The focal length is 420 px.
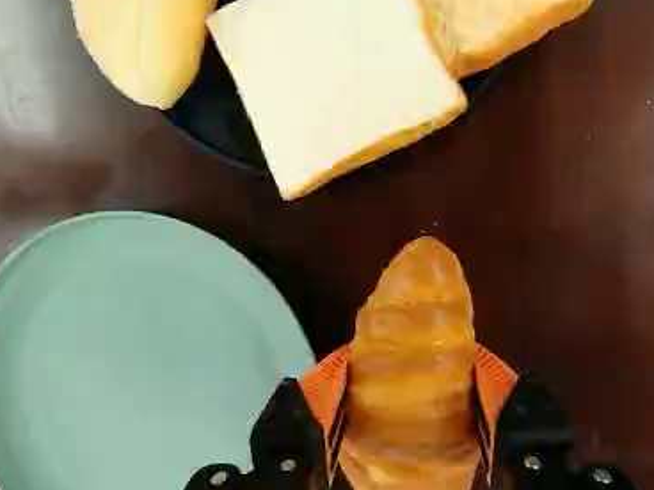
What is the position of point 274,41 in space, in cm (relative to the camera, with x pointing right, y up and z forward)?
(-2.6, 10.7, 24.5)

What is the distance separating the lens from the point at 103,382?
31.9 centimetres

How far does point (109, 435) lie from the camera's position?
1.048 ft

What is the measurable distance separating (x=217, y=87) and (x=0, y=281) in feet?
0.642

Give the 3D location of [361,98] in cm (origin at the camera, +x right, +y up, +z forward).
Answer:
(1.9, 7.4, 22.4)

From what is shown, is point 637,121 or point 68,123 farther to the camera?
point 68,123

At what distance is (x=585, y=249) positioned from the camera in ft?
0.754

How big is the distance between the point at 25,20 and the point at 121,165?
4.62 inches

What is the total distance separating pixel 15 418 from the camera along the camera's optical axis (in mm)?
334

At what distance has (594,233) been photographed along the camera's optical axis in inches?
8.99

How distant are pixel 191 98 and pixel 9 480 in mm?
298

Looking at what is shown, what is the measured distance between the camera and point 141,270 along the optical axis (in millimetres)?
305

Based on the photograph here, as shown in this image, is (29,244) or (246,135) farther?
(29,244)

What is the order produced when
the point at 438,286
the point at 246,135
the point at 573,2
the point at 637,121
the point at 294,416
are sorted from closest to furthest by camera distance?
the point at 294,416 < the point at 438,286 < the point at 573,2 < the point at 637,121 < the point at 246,135

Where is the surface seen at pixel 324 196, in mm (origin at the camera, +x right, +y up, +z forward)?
(0, 30, 276)

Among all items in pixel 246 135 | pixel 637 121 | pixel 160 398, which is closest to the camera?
pixel 637 121

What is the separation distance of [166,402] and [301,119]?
21.1cm

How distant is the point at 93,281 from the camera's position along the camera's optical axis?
315 mm

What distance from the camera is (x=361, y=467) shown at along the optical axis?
15.9 centimetres

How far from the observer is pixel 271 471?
0.121m

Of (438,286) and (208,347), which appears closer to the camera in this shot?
(438,286)

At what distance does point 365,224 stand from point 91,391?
0.226 meters

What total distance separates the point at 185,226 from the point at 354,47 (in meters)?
0.145
